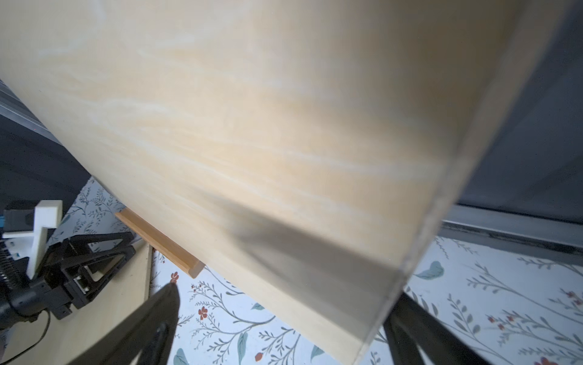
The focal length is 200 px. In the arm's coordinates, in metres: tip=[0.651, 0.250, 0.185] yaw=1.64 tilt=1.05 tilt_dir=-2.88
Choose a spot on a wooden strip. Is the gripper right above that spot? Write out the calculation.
Wooden strip: at (189, 264)
Going straight down, the gripper lands at: (330, 307)
Gap right in the picture ≈ -0.182 m
Gap up in the picture ≈ 0.047 m
Picture right, in the arm's axes = (cos(yaw), sin(yaw)) = (cos(1.64), sin(1.64)) = (-0.069, 0.998)
Picture up, in the arm's axes = (-sin(yaw), cos(yaw)) = (-0.998, -0.069)
Move = gap right × picture right + gap up × picture up = -0.182 × (-0.069, 0.998) + 0.047 × (-0.998, -0.069) = (-0.034, -0.185) m
New position = tip + move = (0.651, 0.250) + (-0.034, -0.185) = (0.617, 0.065) m
Length of the move = √((-0.034)² + (-0.185)²) = 0.188 m
Lined up (within 0.02 m)? 0.188 ≥ 0.02, so no
